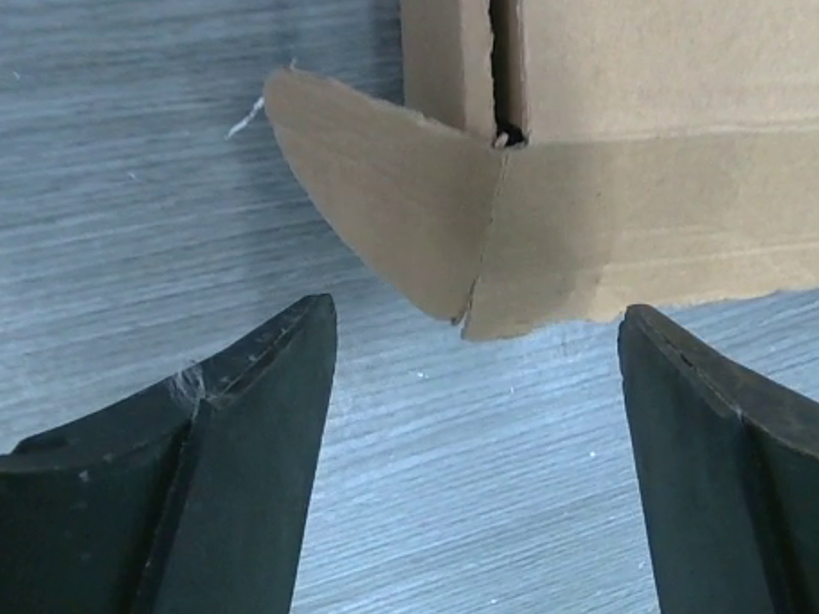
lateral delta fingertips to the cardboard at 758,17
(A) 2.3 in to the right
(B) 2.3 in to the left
A
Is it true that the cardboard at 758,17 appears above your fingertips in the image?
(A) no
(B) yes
B
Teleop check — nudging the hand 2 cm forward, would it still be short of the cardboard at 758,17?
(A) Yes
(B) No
A
